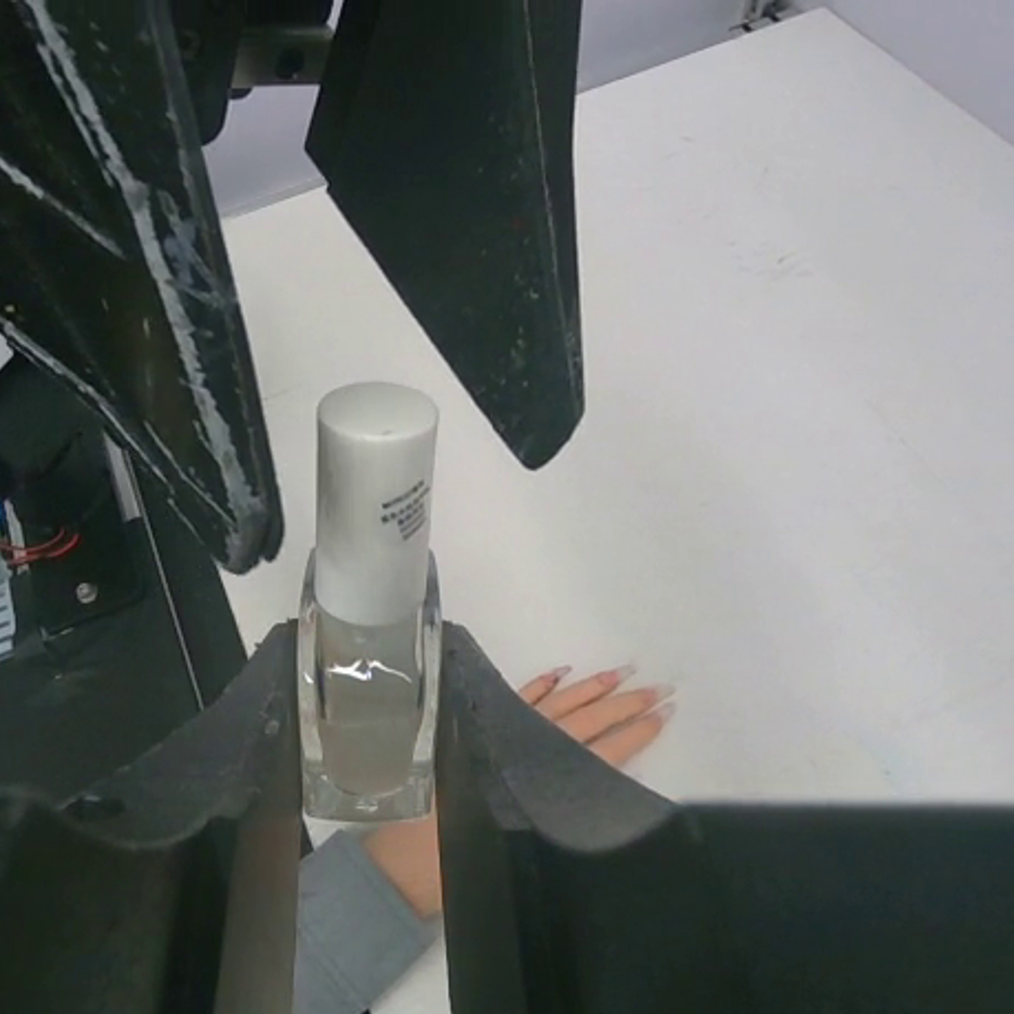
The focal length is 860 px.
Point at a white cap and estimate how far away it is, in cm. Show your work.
Location: (374, 425)
Edge pixels: (372, 624), (378, 383)
Size in pixels = √((378 − 372)² + (624 − 383)²) = 241 px
True size ≈ 3.2 cm
Depth = focal length × true size / size in pixels = 860 × 3.2 / 241 = 11.4 cm
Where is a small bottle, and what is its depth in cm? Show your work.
Location: (370, 606)
Edge pixels: (301, 601), (438, 601)
Size in pixels = 438 − 301 = 137 px
True size ≈ 2.0 cm
Depth = focal length × true size / size in pixels = 860 × 2.0 / 137 = 12.6 cm
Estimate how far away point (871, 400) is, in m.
0.580
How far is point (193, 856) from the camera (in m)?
0.059
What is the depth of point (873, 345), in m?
0.603
